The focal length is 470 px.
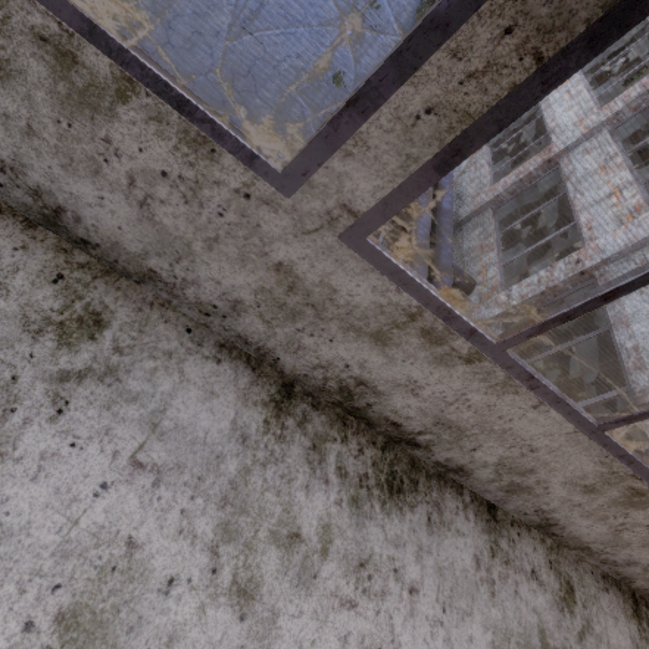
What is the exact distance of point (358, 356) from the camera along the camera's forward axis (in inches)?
79.5

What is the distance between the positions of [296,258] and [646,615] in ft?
12.0

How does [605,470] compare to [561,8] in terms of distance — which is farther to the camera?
[605,470]

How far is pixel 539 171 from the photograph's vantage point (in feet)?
39.8

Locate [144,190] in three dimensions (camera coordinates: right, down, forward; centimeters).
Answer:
(-59, -45, 157)

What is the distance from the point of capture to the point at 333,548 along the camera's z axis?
2.02 meters

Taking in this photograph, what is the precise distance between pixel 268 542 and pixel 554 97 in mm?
15966

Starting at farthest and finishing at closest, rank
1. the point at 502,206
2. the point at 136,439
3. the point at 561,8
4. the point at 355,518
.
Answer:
1. the point at 502,206
2. the point at 355,518
3. the point at 136,439
4. the point at 561,8

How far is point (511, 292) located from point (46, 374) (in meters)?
10.1

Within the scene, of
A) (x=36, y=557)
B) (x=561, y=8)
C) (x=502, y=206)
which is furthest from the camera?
(x=502, y=206)

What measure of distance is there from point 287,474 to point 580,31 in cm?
181

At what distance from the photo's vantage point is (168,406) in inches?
72.1

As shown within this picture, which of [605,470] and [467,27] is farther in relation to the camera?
[605,470]

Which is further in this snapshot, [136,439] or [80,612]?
[136,439]

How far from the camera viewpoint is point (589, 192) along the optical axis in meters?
10.2

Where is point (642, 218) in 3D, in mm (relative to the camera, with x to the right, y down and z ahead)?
(6005, -2006, 8347)

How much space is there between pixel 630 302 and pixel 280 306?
8.21 meters

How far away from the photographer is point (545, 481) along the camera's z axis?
8.21 feet

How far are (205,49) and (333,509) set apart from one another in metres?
11.9

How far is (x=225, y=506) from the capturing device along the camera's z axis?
1.82m

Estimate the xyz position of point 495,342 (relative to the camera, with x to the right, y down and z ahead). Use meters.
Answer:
(0.67, 0.06, 1.81)

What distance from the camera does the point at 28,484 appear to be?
148 cm

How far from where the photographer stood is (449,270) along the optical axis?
1118 cm
